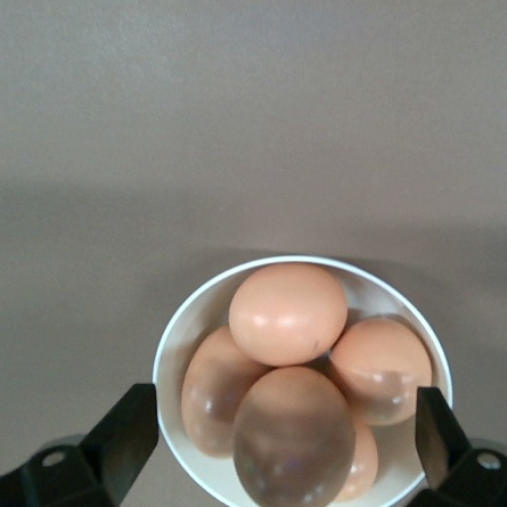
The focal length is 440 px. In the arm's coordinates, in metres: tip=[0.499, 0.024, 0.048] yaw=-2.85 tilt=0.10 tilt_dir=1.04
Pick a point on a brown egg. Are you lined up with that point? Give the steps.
Brown egg: pixel (295, 430)
Where the gripper would land: (290, 395)
Gap right in the picture ≈ 0.004 m
Gap up in the picture ≈ -0.001 m
Picture right, in the arm's axes = (cos(yaw), sin(yaw)) = (cos(-2.85), sin(-2.85)) = (-0.958, -0.287)
Picture up, in the arm's axes = (-sin(yaw), cos(yaw)) = (0.287, -0.958)
Move = gap right · picture right + gap up · picture up = 0.004 · (-0.958, -0.287) + (-0.001) · (0.287, -0.958) = (-0.004, 0.000) m
Goal = tip + move = (0.499, 0.024) + (-0.004, 0.000) = (0.495, 0.024) m
Length of the move = √((-0.004)² + 0.000²) = 0.004 m
Lined up (within 0.02 m)? 0.004 < 0.02, so yes
